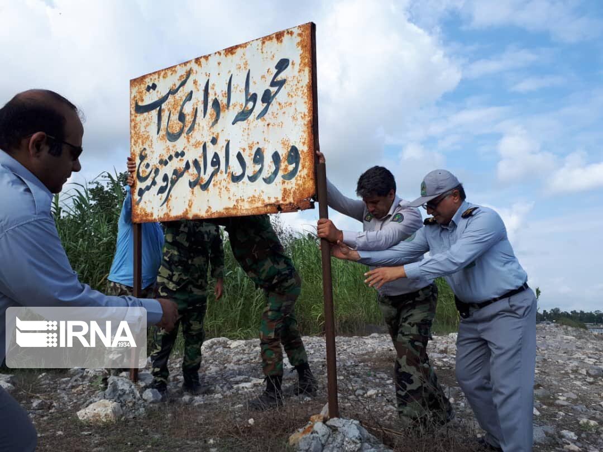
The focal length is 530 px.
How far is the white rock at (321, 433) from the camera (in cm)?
305.3
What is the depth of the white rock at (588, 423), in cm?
430.1
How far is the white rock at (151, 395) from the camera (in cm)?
422.3
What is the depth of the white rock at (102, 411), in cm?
397.5
